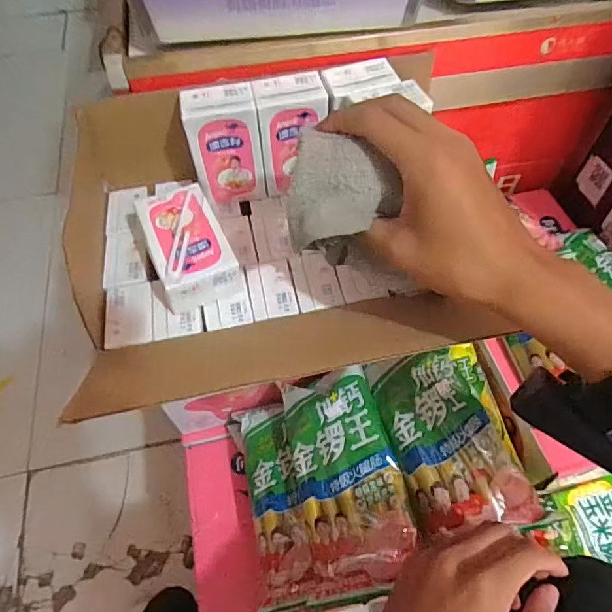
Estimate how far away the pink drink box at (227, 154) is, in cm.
43.9
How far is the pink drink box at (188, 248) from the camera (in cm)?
41.4
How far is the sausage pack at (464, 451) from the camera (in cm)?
41.9
